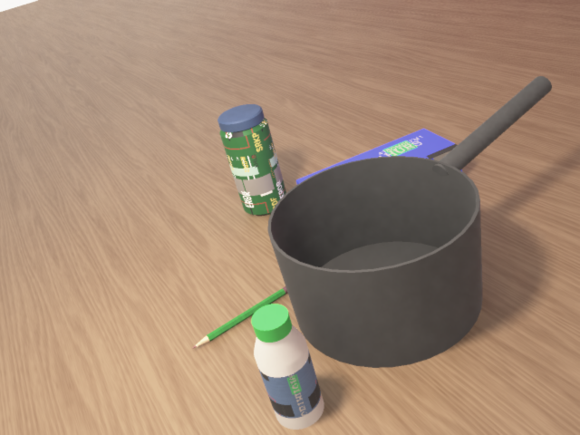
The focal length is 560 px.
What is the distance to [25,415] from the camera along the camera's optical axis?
0.567m

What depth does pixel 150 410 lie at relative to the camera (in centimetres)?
53.4

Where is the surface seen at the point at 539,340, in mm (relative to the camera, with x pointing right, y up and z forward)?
(223, -109, 500)

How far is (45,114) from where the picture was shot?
150.3 centimetres

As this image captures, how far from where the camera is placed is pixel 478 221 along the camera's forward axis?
0.493m

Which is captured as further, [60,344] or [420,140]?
[420,140]

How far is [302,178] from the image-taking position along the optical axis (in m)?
0.752

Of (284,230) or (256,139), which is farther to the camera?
(256,139)

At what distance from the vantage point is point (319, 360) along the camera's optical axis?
0.540m

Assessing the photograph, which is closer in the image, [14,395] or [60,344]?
[14,395]

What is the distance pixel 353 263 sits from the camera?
648 millimetres

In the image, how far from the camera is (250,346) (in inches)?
22.71

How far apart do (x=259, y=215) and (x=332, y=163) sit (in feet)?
0.538

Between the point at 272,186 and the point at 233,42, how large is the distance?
1075 mm

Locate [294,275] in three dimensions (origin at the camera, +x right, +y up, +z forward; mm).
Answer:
(4, -51, 501)

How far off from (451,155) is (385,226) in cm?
12.2

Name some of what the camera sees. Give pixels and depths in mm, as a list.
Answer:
- jar [252,158]: 740 mm
- pencil [242,317]: 609 mm
- bottle [286,368]: 441 mm
- pot [387,232]: 661 mm

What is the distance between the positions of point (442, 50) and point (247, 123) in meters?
0.671
